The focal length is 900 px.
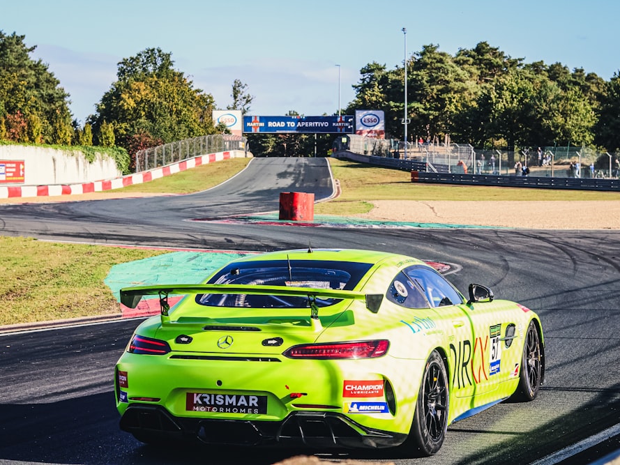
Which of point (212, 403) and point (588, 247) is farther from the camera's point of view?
point (588, 247)

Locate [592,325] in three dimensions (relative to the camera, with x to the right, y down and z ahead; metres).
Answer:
(3.66, 1.21, 11.70)

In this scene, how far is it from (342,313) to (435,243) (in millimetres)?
18139

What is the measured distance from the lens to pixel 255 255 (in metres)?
6.99

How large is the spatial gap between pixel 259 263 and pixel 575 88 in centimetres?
7781

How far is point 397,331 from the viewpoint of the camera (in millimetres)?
5598

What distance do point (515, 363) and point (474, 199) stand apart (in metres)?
38.5

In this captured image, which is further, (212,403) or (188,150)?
(188,150)

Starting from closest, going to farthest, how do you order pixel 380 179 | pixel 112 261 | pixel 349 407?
pixel 349 407, pixel 112 261, pixel 380 179

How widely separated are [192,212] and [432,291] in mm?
28040

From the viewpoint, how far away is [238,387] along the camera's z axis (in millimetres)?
5265

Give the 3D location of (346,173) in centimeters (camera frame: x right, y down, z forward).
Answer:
(262, -416, 6400)

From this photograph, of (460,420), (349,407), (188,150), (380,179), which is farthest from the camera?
(188,150)

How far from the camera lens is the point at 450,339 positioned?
247 inches

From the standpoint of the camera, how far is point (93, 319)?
13.2 m

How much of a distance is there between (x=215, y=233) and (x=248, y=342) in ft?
63.6

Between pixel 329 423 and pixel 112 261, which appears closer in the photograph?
pixel 329 423

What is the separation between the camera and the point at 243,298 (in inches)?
244

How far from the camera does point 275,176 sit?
60.8 metres

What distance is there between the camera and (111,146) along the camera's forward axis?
213 feet

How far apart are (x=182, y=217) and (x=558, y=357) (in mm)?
23280

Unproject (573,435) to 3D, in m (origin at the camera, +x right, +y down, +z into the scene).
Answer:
(1.82, 1.40, 6.24)

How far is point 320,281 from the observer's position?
20.8ft
